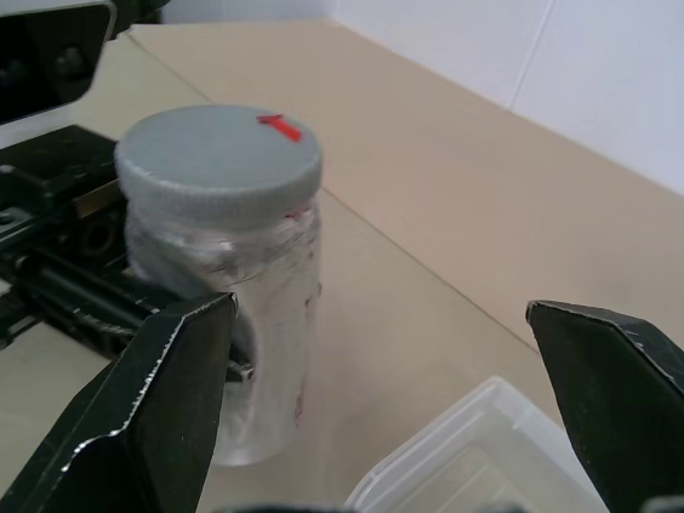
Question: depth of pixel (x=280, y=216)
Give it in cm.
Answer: 11.7 centimeters.

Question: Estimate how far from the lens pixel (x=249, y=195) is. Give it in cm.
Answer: 10.8 centimeters.

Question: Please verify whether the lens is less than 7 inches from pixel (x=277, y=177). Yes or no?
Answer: Yes.

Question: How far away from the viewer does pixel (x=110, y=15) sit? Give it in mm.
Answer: 144 millimeters.

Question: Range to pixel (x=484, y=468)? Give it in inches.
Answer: 9.7 inches.

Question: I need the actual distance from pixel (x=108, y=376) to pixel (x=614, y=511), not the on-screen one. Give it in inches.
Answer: 3.1 inches.

